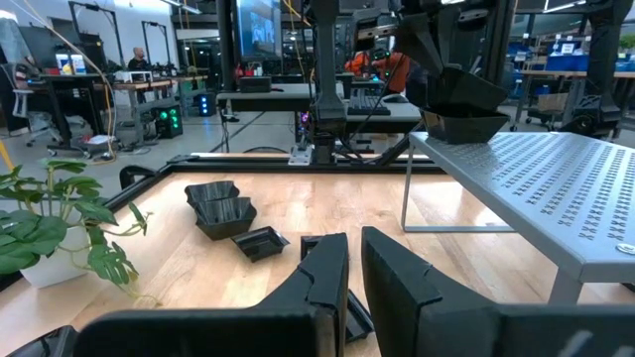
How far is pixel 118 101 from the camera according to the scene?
439.2cm

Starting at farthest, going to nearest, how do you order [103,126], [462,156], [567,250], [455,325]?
[103,126]
[462,156]
[567,250]
[455,325]

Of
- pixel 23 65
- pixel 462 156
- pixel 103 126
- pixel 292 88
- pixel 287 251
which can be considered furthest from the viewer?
pixel 103 126

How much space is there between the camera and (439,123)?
0.408m

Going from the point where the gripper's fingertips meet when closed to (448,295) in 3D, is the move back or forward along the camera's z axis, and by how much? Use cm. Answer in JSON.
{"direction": "back", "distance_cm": 4.8}

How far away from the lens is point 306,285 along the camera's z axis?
67mm

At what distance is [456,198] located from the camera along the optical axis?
2.030 ft

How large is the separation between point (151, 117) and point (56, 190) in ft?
16.191

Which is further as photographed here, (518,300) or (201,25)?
(201,25)

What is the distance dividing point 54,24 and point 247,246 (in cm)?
506.6

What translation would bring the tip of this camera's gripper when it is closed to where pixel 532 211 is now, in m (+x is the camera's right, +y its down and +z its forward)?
(0.138, 0.002, 0.113)

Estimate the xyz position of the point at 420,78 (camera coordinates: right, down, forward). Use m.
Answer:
(0.133, -0.137, 0.425)

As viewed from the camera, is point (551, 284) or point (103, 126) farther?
point (103, 126)

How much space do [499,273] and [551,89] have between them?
19.697ft

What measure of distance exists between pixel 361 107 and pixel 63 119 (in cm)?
440.9

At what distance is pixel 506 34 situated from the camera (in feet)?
2.338

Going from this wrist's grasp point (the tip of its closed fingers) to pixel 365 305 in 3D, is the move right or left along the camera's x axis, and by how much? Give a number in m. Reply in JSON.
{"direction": "right", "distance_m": 0.038}

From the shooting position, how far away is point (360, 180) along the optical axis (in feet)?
2.372

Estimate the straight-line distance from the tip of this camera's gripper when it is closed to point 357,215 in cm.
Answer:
45.5

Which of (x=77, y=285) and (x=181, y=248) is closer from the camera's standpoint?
(x=77, y=285)

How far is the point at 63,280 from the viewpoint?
1.267ft

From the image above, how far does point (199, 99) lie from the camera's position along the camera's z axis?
5.237 metres

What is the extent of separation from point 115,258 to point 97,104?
493.1cm

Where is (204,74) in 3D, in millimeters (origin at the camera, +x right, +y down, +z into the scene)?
(-1771, -1646, 4904)

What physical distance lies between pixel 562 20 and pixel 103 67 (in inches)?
250.67

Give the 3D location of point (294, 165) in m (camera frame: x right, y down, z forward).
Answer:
(-0.064, -0.041, 0.786)

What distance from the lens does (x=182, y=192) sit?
2.178 feet
